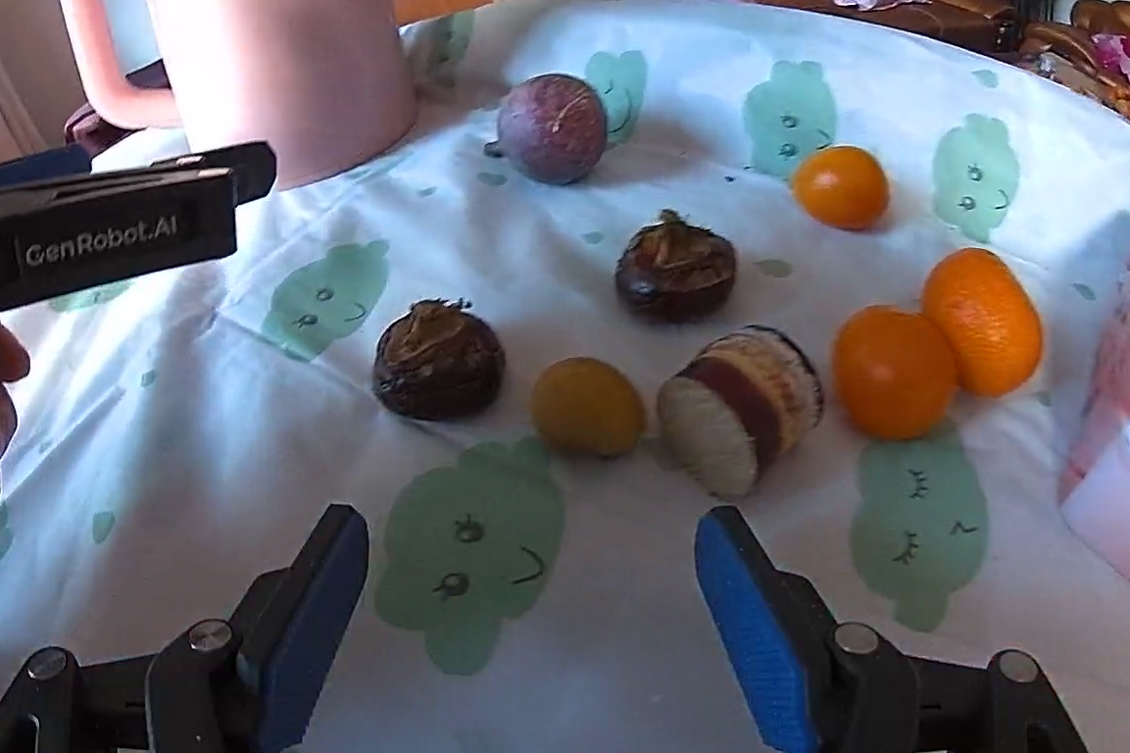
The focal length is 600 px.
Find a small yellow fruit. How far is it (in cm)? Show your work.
Pixel: (583, 402)
Edge pixels: (532, 398), (644, 413)
Size in the image = √((644 - 532)² + (413 - 398)²) = 113 px
True size ≈ 2.9 cm
Depth = focal length · true size / size in the image = 600 · 2.9 / 113 = 15.4 cm
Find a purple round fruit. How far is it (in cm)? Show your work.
Pixel: (551, 119)
Edge pixels: (497, 129), (607, 129)
Size in the image = 607 - 497 = 110 px
True size ≈ 4.6 cm
Depth = focal length · true size / size in the image = 600 · 4.6 / 110 = 25.1 cm
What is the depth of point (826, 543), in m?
0.131
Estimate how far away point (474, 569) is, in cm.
13.8
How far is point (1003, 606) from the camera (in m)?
0.107
